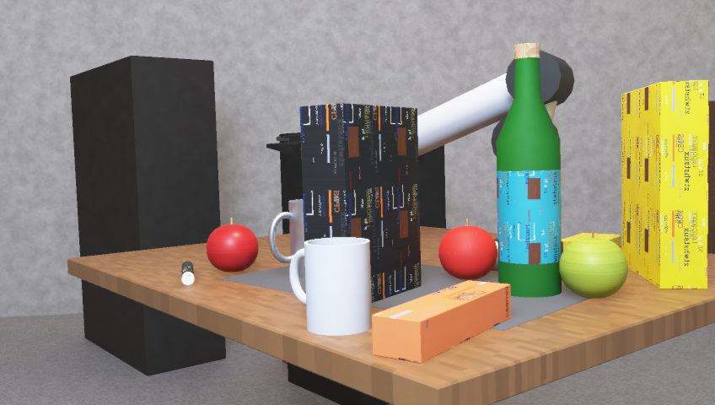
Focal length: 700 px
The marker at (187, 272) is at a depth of 38.4 inches.
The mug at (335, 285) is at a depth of 26.8 inches.
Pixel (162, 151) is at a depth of 110.4 inches.
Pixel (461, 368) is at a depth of 22.5 inches.
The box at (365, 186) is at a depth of 31.8 inches.
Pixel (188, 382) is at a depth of 106.8 inches.
